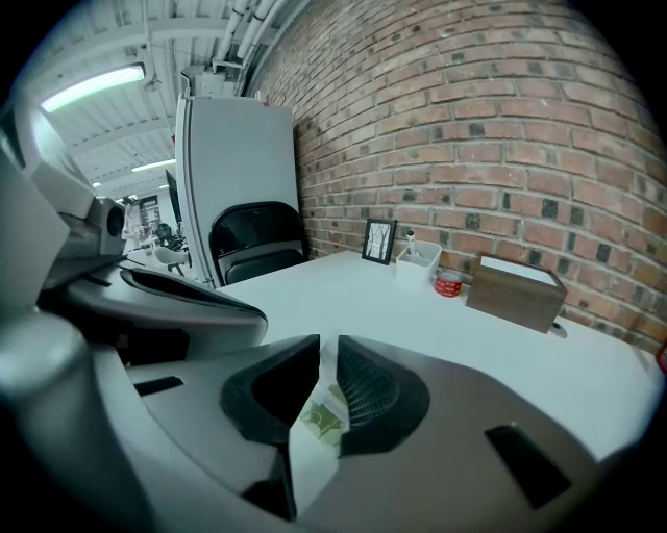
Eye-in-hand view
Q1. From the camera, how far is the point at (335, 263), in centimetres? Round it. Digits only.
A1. 55

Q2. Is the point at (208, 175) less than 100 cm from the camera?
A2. Yes.

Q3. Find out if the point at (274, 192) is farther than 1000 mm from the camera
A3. No.

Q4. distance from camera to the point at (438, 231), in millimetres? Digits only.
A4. 393

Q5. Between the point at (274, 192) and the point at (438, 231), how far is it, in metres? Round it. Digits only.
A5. 0.70

